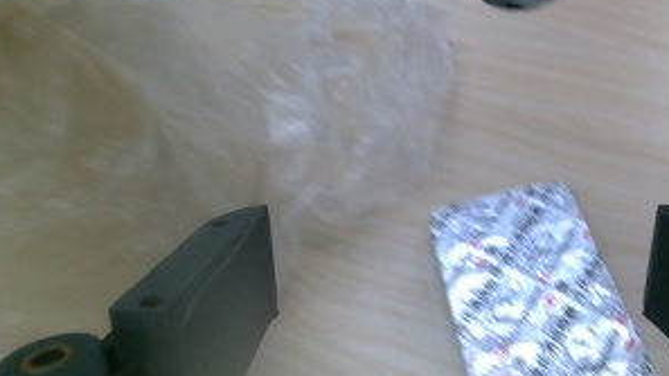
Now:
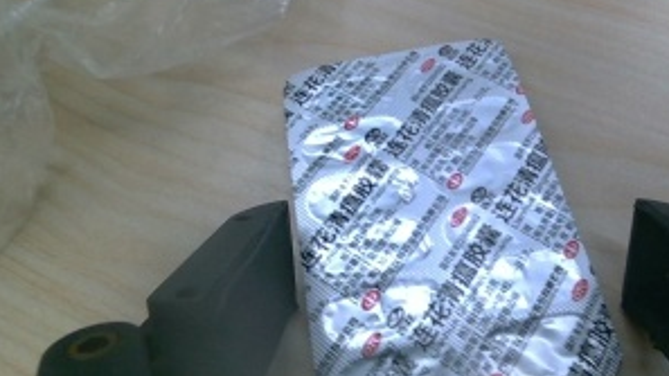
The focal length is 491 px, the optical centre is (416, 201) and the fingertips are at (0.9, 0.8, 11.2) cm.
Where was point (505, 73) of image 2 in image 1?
[569, 204]
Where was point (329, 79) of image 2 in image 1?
[457, 213]
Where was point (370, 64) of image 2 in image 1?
[481, 201]
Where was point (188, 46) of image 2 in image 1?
[369, 197]
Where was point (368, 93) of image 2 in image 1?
[484, 222]
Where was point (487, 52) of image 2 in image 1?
[556, 191]
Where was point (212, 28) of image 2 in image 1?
[382, 183]
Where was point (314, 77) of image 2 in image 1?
[447, 212]
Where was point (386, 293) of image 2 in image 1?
[511, 349]
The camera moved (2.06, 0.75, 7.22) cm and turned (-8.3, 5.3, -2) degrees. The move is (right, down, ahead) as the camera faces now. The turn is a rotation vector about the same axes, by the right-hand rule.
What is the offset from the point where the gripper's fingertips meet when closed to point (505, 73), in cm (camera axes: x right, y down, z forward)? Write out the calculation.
In image 1: (569, 204)
Lens distortion: small
Corrected for the turn = (569, 204) rotated by (8.3, -5.3, 2) degrees = (523, 138)
Disparity in y = 138 - 73 = 65 px
Pixels from centre = 138 - 201 = -63 px
Depth = (focal length · move down - pixels from centre · move ahead) / disparity = (491 · 0.75 - (-63) · 7.22) / 65 = (368.25 - (-454.86)) / 65 = 823.11 / 65 = 12.7 cm
Right of the camera = (x - centre x) · depth / focal length = (505 - 416) · 12.7 / 491 = 2.3 cm
Down from the camera = (y - centre y) · depth / focal length = (73 - 201) · 12.7 / 491 = -3.3 cm
From the fingertips = (right, down, depth) - fingertips = (2.3, -3.3, 12.7) - (0.9, 0.8, 11.2) = (1.4, -4.1, 1.5) cm
If I closed now, would that point be between the fingertips? no
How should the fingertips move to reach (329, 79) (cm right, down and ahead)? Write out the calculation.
In image 1: (457, 213)
Lens distortion: small
Corrected for the turn = (457, 213) rotated by (8.3, -5.3, 2) degrees = (412, 142)
Disparity in x = 412 - 329 = 83 px
Pixels from centre = 412 - 416 = -4 px
Depth = (focal length · move right - pixels from centre · move ahead) / disparity = (491 · 2.06 - (-4) · 7.22) / 83 = (1011.46 - (-28.88)) / 83 = 1040.34 / 83 = 12.5 cm
Right of the camera = (x - centre x) · depth / focal length = (329 - 416) · 12.5 / 491 = -2.2 cm
Down from the camera = (y - centre y) · depth / focal length = (79 - 201) · 12.5 / 491 = -3.1 cm
From the fingertips = (right, down, depth) - fingertips = (-2.2, -3.1, 12.5) - (0.9, 0.8, 11.2) = (-3.1, -3.9, 1.3) cm
If I closed now, would that point be between the fingertips? no
